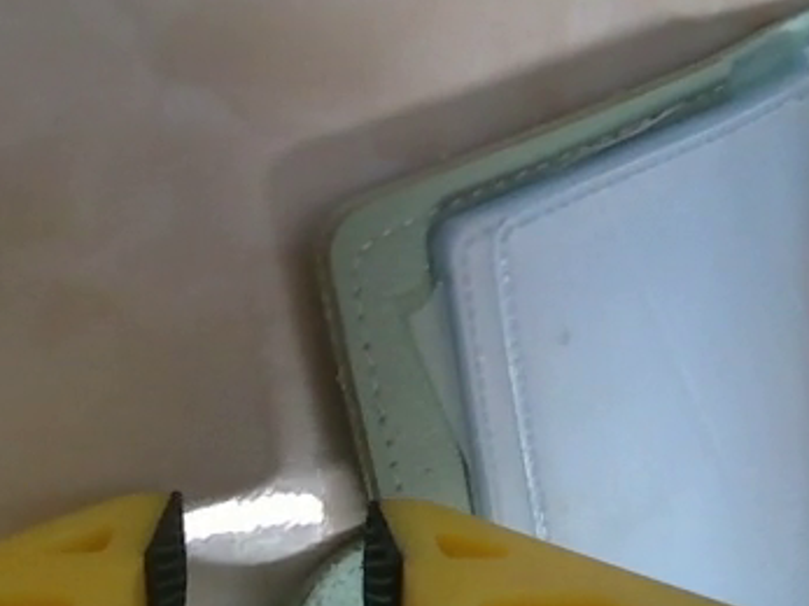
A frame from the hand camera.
1. how much do i slide the jaws over and up or down so they're lined up on the card holder at (x=635, y=301)
No need to be exact. Spell it out.
Right four centimetres, up two centimetres
2. Quick check: fingertips to the card holder at (x=635, y=301), along the approach axis, how far? No need to be exact. Spell it out.
Two centimetres
